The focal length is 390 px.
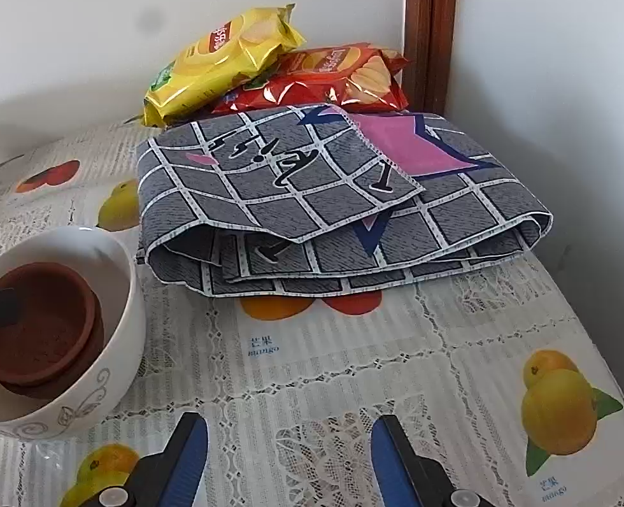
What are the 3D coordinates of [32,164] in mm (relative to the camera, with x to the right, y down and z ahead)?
(-352, -133, 404)

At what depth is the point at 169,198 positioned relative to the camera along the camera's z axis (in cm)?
20.6

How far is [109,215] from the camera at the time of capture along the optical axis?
30.0 centimetres

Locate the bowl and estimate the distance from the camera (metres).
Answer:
(104,374), 0.136 metres

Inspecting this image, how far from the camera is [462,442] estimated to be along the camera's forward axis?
0.16m

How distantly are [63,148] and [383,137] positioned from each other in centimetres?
39.7

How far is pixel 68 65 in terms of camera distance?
0.41 meters

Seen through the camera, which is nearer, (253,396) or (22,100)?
(253,396)

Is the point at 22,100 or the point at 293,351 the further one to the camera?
the point at 22,100

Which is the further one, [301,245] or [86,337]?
[301,245]

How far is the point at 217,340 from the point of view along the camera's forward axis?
0.684 feet

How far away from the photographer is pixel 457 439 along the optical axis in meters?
0.17

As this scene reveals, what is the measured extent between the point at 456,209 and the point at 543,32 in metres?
0.28

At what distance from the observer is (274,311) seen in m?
0.22

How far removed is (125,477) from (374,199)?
216 mm

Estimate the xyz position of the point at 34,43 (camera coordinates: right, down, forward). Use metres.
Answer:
(-0.351, -0.301, 0.368)

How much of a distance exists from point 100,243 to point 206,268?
0.06 m

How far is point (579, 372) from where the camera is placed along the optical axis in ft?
0.62

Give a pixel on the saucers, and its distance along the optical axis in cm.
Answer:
(53, 330), 17.1 cm
